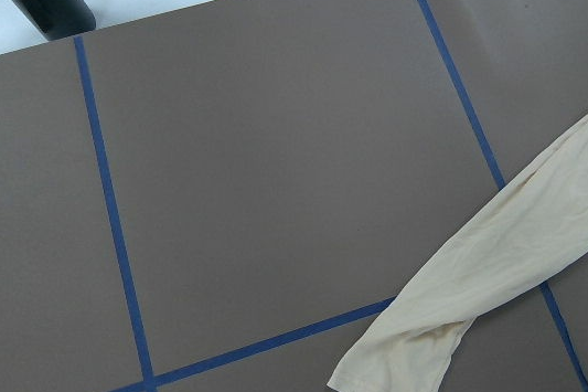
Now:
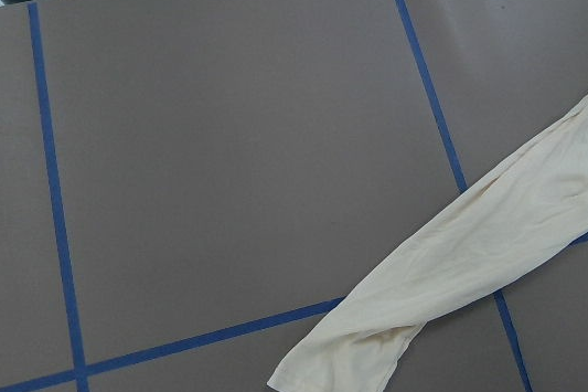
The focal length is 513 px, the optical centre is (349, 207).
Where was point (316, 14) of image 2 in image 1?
[345, 27]
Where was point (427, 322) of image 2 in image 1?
[477, 317]
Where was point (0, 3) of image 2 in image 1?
[44, 40]
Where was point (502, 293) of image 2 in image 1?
[548, 284]
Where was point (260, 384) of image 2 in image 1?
[321, 386]
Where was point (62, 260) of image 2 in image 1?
[124, 277]
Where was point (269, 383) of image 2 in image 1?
[329, 384]
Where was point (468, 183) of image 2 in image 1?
[506, 179]
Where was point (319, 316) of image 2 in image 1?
[371, 317]
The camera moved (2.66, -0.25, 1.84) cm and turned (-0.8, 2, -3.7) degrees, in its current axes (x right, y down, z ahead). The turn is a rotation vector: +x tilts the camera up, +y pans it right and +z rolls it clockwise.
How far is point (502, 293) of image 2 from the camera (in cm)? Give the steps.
In image 1: (548, 284)
Lens distortion: small
With the camera's turn undone = (548, 284) rotated by (0.8, -2, 3.7) degrees = (522, 288)
Disparity in x = 522 - 502 = 20 px
Pixels from centre = 522 - 349 = 173 px
Depth = (focal length * move right - pixels from centre * move ahead) / disparity = (513 * 2.66 - 173 * 1.84) / 20 = (1364.58 - 318.32) / 20 = 1046.26 / 20 = 52.3 cm
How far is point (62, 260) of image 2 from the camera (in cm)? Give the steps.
In image 1: (124, 277)
Lens distortion: small
With the camera's turn undone = (124, 277) rotated by (0.8, -2, 3.7) degrees = (99, 255)
Disparity in x = 99 - 62 = 37 px
Pixels from centre = 99 - 349 = -250 px
Depth = (focal length * move right - pixels from centre * move ahead) / disparity = (513 * 2.66 - (-250) * 1.84) / 37 = (1364.58 - (-460)) / 37 = 1824.58 / 37 = 49.3 cm
